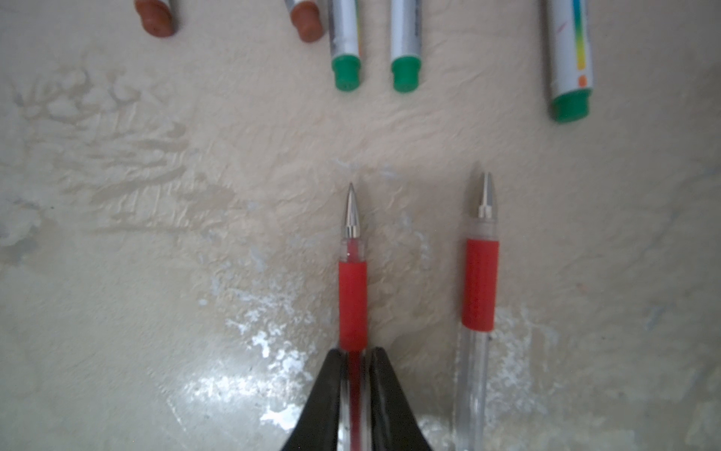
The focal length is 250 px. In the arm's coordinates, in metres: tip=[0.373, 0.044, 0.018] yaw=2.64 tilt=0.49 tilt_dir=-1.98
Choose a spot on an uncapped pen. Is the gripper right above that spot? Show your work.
Uncapped pen: pixel (353, 304)
Spot straight below the gripper: (357, 368)
Offset right in the image ≈ -0.001 m
Offset up in the image ≈ 0.023 m
Image right, in the arm's axes = (cos(yaw), sin(yaw)) = (cos(2.64), sin(2.64)) = (-0.877, 0.481)
Image up, in the arm's axes = (-sin(yaw), cos(yaw)) = (-0.481, -0.877)
Move = offset right * image right + offset up * image up = -0.001 * (-0.877, 0.481) + 0.023 * (-0.481, -0.877) = (-0.010, -0.021) m
Target = tip + move = (0.373, 0.044) + (-0.010, -0.021) = (0.363, 0.023) m
Distance to move = sqrt((-0.010)^2 + (-0.021)^2) = 0.023 m
Lined up (within 0.02 m)? 0.023 >= 0.02, so no
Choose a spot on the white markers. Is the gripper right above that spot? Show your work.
White markers: pixel (345, 39)
Spot straight below the gripper: (357, 368)
Offset right in the image ≈ -0.005 m
Offset up in the image ≈ 0.109 m
Image right, in the arm's axes = (cos(yaw), sin(yaw)) = (cos(2.64), sin(2.64)) = (-0.877, 0.481)
Image up, in the arm's axes = (-sin(yaw), cos(yaw)) = (-0.481, -0.877)
Move = offset right * image right + offset up * image up = -0.005 * (-0.877, 0.481) + 0.109 * (-0.481, -0.877) = (-0.048, -0.098) m
Target = tip + move = (0.373, 0.044) + (-0.048, -0.098) = (0.325, -0.054) m
Distance to move = sqrt((-0.048)^2 + (-0.098)^2) = 0.109 m
Lined up (within 0.02 m)? 0.109 >= 0.02, so no
